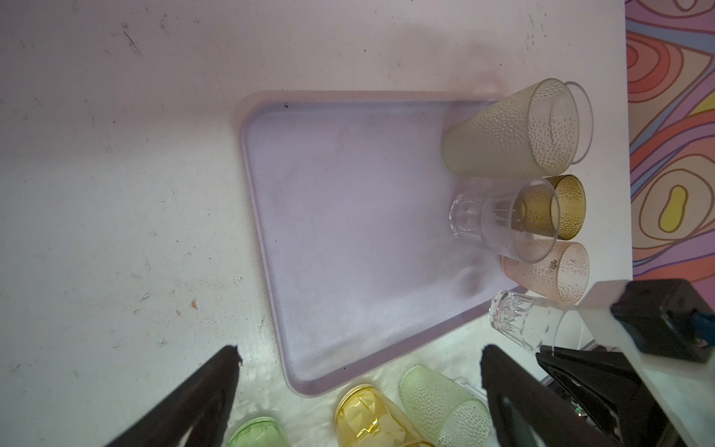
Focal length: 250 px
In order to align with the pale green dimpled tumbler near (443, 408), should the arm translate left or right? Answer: right
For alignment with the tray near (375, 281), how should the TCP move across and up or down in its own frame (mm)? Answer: right 20, then down 98
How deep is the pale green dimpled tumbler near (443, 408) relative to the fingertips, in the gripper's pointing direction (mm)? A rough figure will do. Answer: 79
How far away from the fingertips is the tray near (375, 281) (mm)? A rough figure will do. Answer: 190
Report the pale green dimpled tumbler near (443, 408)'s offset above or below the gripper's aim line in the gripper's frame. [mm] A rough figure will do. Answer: down 179
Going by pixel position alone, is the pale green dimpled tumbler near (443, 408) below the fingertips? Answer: yes
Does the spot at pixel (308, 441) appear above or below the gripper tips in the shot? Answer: below
